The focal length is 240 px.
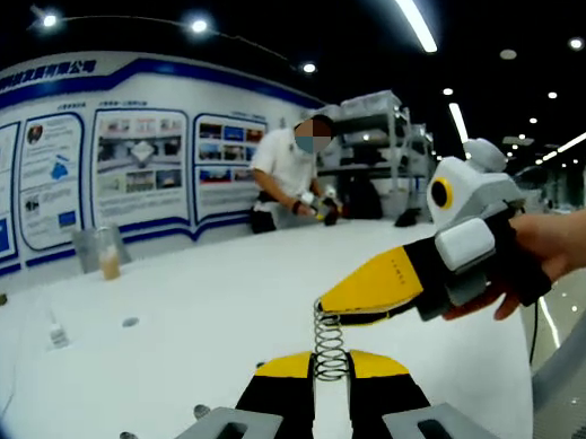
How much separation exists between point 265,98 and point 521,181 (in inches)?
226.54

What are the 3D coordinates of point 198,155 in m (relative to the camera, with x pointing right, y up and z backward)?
(-0.953, 0.646, -2.203)

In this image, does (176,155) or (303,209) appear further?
(176,155)

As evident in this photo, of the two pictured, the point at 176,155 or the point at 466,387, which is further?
the point at 176,155

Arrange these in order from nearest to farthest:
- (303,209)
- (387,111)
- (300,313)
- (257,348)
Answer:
(257,348), (300,313), (303,209), (387,111)

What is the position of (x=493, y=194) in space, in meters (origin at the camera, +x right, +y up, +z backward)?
(0.138, 0.021, -0.123)

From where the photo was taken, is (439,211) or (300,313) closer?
(439,211)

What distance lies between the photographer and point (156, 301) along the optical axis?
0.466 m

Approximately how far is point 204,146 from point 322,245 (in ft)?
6.065

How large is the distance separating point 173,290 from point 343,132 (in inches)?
113.42

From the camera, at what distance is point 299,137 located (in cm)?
151.5

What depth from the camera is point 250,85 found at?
256.0 centimetres

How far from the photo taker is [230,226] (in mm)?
2547

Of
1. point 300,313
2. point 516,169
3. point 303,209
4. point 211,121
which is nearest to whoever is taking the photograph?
point 300,313

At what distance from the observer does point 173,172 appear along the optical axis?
2026 millimetres

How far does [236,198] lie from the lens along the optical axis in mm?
2582

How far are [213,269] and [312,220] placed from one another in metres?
1.114

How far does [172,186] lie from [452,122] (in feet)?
18.511

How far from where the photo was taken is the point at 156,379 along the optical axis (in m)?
0.220

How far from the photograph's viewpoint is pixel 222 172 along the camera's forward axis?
243.0 centimetres

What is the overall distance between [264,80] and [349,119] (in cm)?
126.0

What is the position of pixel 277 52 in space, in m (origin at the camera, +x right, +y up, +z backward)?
(-0.277, 2.160, -2.549)

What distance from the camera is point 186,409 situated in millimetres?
180
